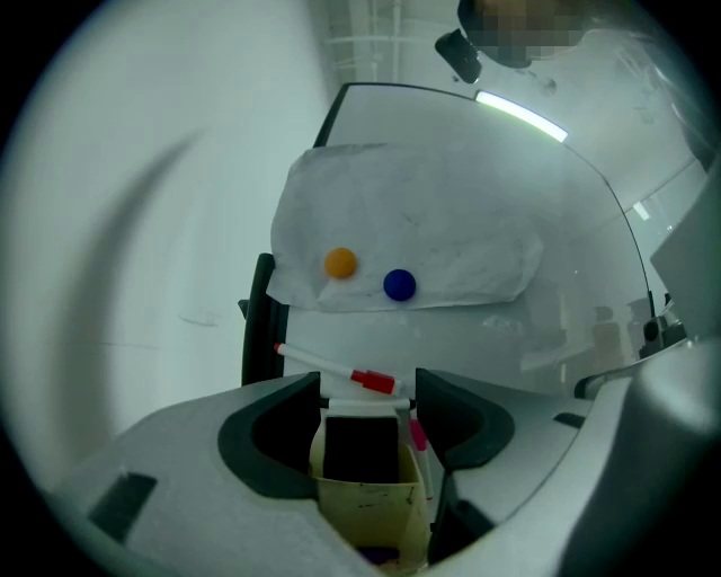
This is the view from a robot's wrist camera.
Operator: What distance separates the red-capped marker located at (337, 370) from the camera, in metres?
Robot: 0.138m
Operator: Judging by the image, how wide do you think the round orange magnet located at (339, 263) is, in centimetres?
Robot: 3.0cm
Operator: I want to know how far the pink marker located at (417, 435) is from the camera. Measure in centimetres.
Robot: 11.6cm
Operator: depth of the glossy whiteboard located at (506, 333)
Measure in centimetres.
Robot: 14.3cm
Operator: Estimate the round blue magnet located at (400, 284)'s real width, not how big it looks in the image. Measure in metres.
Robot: 0.030m
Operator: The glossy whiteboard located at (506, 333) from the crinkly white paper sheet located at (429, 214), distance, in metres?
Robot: 0.148m
